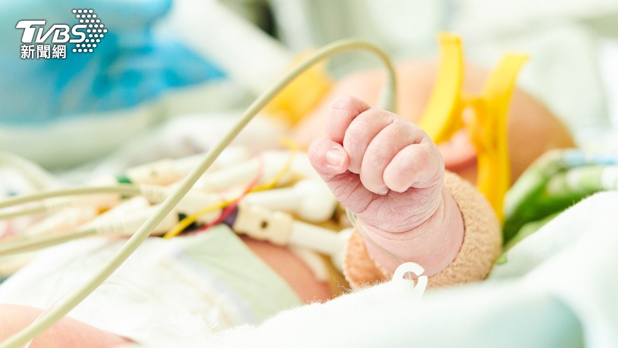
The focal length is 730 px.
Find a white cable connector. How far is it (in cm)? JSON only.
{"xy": [182, 167], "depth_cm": 27.3}
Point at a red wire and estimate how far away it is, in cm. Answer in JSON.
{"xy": [237, 200], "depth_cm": 24.9}
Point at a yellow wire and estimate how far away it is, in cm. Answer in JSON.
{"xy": [228, 202], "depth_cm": 24.8}
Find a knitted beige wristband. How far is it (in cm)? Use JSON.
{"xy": [464, 261], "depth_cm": 20.7}
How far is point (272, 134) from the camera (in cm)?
35.3
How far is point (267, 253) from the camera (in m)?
0.248
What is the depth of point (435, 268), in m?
0.204
